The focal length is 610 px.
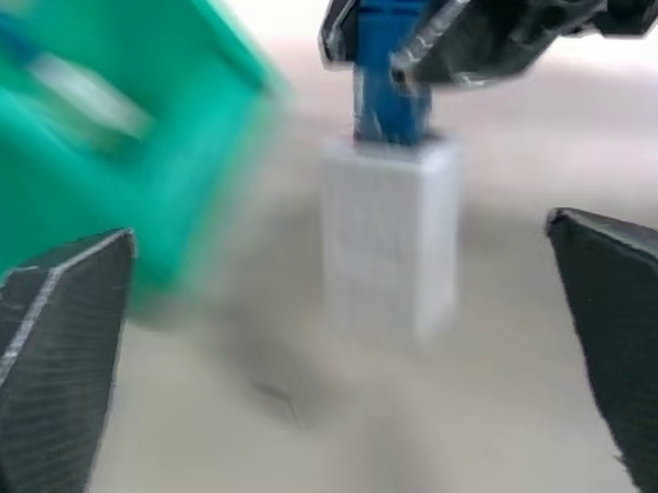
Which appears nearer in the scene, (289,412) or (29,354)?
(29,354)

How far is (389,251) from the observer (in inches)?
5.15

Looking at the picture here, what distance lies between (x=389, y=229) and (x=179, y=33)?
0.155 metres

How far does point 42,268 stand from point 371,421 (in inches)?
4.34

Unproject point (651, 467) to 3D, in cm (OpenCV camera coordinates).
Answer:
(3.9, 2.7, 7.7)

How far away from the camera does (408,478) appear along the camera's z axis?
0.151 meters

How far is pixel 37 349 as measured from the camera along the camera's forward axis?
0.064 metres

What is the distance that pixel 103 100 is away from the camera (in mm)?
241

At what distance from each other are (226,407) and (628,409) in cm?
10.9

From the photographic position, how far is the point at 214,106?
0.787 feet

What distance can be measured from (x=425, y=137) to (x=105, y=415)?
0.256 ft

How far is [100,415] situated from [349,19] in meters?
0.077

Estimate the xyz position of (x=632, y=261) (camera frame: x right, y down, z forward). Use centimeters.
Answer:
(3.9, 0.2, 8.0)

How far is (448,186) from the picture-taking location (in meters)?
0.126

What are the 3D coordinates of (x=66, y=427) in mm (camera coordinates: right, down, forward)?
(-31, 21, 70)

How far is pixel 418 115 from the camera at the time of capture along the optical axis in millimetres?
117

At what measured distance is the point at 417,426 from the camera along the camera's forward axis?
161 millimetres

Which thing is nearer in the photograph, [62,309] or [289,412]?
[62,309]

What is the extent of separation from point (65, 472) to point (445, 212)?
89 mm

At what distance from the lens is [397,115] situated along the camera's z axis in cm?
11.7
